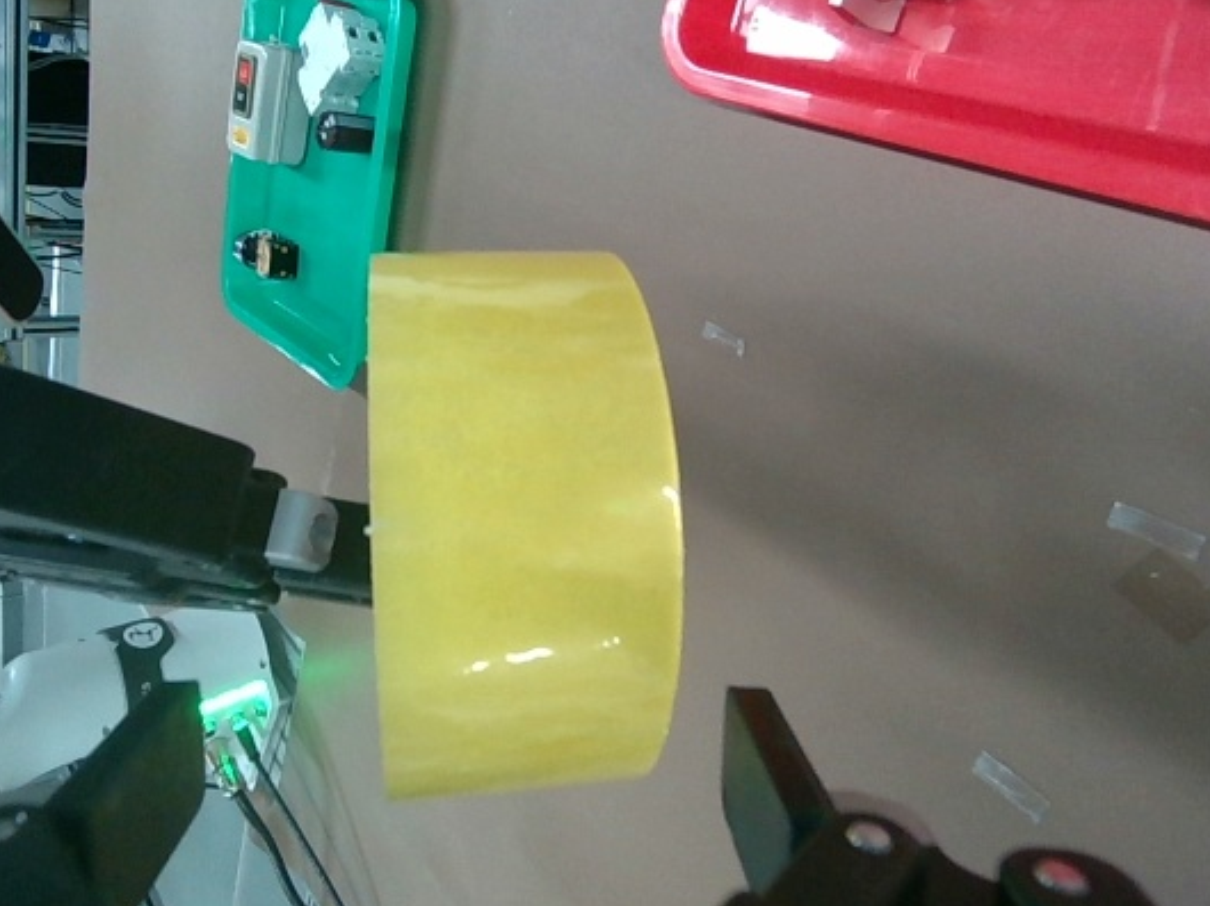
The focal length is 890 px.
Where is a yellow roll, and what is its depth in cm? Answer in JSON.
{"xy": [521, 450], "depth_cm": 13.2}
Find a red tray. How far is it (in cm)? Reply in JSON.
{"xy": [1090, 71], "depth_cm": 33.4}
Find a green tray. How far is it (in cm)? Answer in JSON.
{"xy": [329, 204], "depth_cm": 75.9}
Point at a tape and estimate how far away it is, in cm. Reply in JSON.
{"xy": [989, 770], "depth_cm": 38.5}
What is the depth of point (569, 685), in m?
0.130
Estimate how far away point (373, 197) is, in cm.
67.5
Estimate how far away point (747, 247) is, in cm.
45.9
